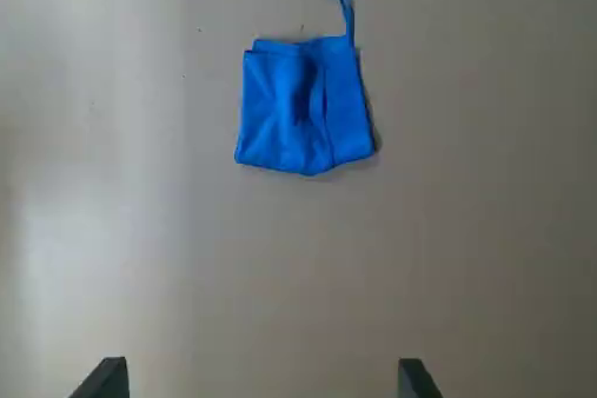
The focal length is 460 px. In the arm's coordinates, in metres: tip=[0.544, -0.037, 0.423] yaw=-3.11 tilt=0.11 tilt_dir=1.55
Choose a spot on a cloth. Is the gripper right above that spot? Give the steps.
Cloth: pixel (304, 119)
Where the gripper would land: (286, 172)
Error right in the image ≈ 0.021 m
Error up in the image ≈ 0.062 m
Image right, in the arm's axes = (cos(yaw), sin(yaw)) = (cos(-3.11), sin(-3.11)) = (-1.000, -0.032)
Image up, in the arm's axes = (-sin(yaw), cos(yaw)) = (0.032, -1.000)
Move = error right × image right + error up × image up = 0.021 × (-1.000, -0.032) + 0.062 × (0.032, -1.000) = (-0.019, -0.063) m
Target = tip + move = (0.544, -0.037) + (-0.019, -0.063) = (0.525, -0.100) m
Length of the move = √((-0.019)² + (-0.063)²) = 0.066 m
Lined up (within 0.02 m)? 0.066 ≥ 0.02, so no
